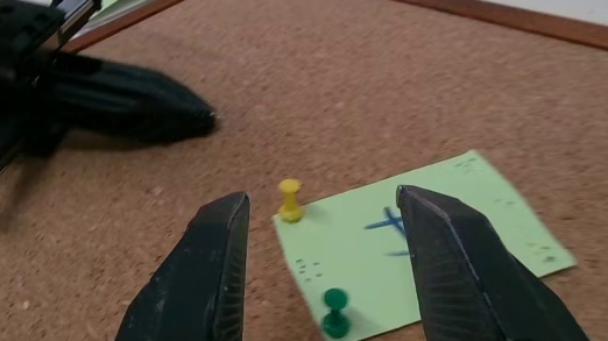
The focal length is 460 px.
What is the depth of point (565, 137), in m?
0.163
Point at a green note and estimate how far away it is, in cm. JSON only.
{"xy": [345, 246], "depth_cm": 14.4}
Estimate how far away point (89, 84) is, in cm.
19.0
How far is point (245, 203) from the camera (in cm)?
9.2
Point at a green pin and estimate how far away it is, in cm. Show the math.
Location: (337, 324)
Endpoints: (336, 289), (336, 338)
Apparent span = 338 − 289 = 49 px
Physical span ≈ 1.3 cm
Depth = focal length × physical span / apparent span = 460 × 1.3 / 49 = 12.2 cm
